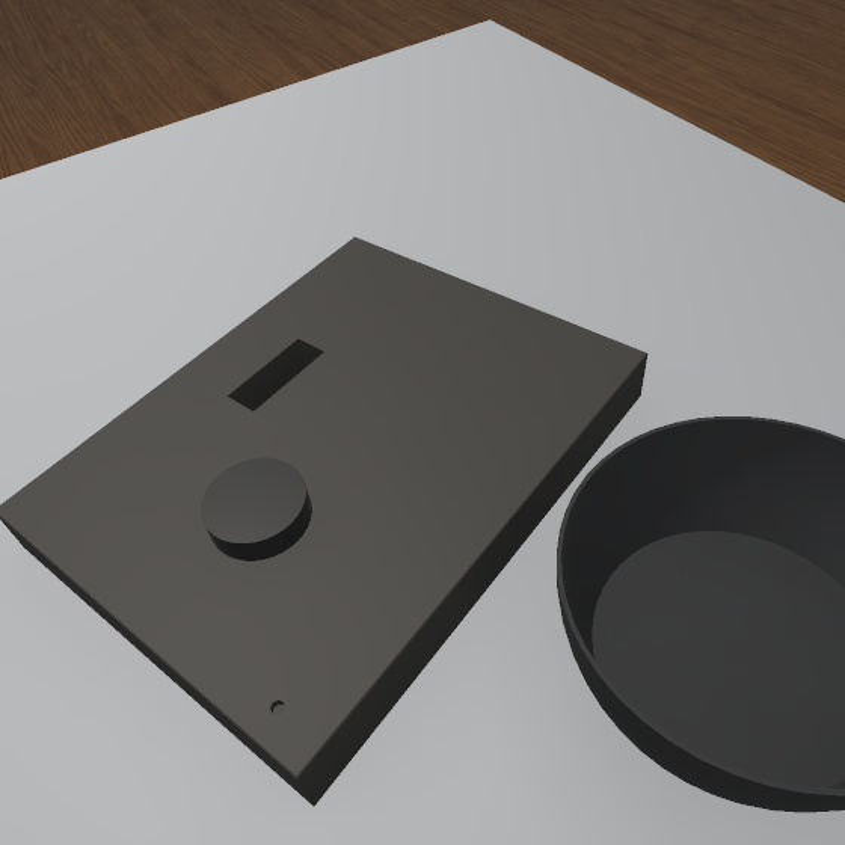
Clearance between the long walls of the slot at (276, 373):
0.017 m
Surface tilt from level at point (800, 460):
81°
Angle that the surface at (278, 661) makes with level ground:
0°
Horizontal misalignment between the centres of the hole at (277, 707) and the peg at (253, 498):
0.076 m
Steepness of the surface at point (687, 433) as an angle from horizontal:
87°
